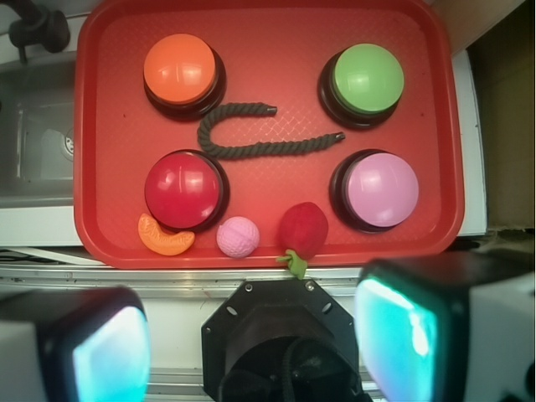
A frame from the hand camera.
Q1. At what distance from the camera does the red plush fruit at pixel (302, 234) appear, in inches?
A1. around 9.9 in

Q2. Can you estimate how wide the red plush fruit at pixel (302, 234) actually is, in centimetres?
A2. around 4.4 cm

